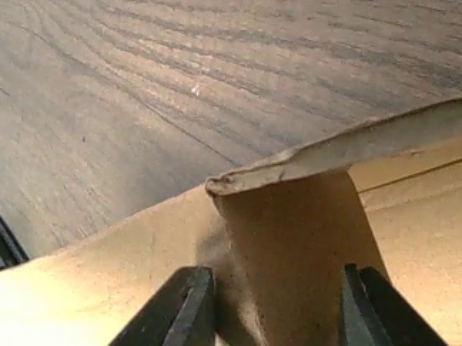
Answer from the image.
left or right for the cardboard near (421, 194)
right
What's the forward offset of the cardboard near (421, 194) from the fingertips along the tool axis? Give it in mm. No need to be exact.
59 mm
